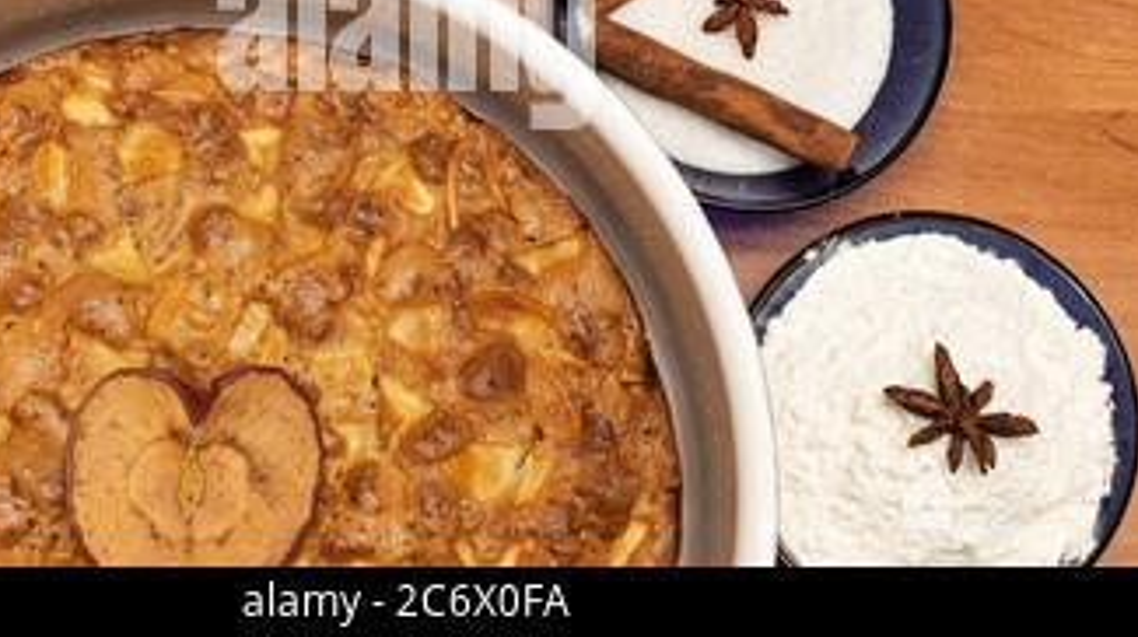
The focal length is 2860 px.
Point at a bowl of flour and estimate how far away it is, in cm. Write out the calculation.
Pixel: (996, 351)
Edges: (765, 292), (1122, 512)
Span in the image = √((1122 − 765)² + (512 − 292)²) = 419 px
Actual span ≈ 12.6 cm
Distance from the camera = focal length × actual span ÷ span in the image = 2860 × 12.6 ÷ 419 = 86.0 cm
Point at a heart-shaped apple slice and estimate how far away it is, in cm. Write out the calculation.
Pixel: (194, 470)
Edges: (68, 481), (320, 460)
Span in the image = √((320 − 68)² + (481 − 460)²) = 253 px
Actual span ≈ 6.6 cm
Distance from the camera = focal length × actual span ÷ span in the image = 2860 × 6.6 ÷ 253 = 74.6 cm
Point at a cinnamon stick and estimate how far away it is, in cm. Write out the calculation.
Pixel: (723, 96)
Edges: (597, 40), (852, 155)
Span in the image = √((852 − 597)² + (155 − 40)²) = 280 px
Actual span ≈ 8.5 cm
Distance from the camera = focal length × actual span ÷ span in the image = 2860 × 8.5 ÷ 280 = 86.8 cm
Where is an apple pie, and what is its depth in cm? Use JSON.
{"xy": [194, 341], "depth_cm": 76.9}
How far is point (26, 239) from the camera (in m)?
0.777
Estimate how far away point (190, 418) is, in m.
0.757
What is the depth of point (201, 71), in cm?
80.6
